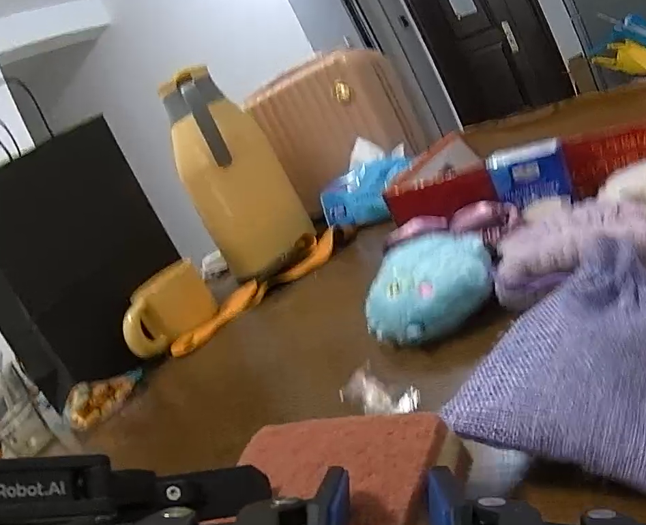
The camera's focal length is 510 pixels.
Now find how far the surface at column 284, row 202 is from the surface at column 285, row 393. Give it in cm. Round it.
~41 centimeters
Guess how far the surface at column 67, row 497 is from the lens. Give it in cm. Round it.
~13 centimeters
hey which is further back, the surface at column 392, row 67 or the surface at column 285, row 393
the surface at column 392, row 67
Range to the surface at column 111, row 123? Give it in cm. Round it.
~375 centimeters
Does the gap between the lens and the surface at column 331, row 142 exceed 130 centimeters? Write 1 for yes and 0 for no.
0
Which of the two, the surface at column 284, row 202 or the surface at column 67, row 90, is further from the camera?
the surface at column 67, row 90
